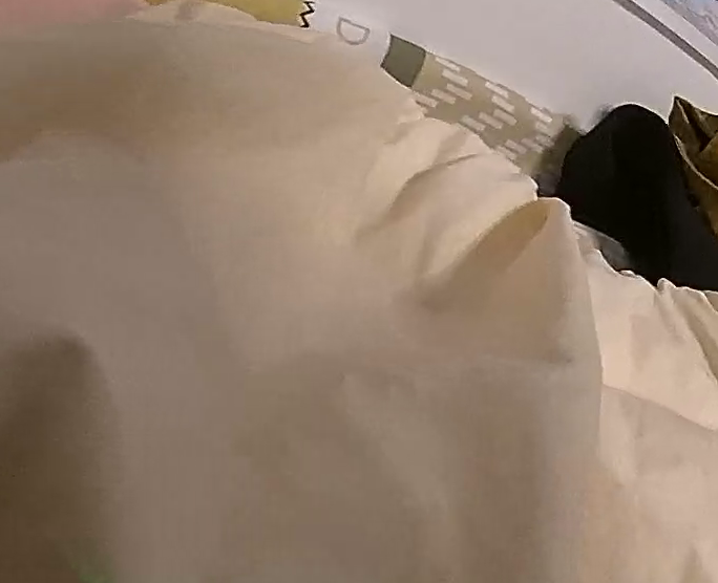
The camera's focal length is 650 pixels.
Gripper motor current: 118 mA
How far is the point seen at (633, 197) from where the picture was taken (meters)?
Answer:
The depth is 0.354 m.
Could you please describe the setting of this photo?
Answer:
It appears to be a close indoor view of crumpled fabric, with a pale surface behind it.
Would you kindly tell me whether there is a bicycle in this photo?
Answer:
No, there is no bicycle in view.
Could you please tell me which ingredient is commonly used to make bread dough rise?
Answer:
Yeast
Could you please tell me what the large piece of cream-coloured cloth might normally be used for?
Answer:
It looks like bedding or a cover, which would normally be used to cover something such as a bed.
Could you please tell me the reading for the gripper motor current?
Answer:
118 mA
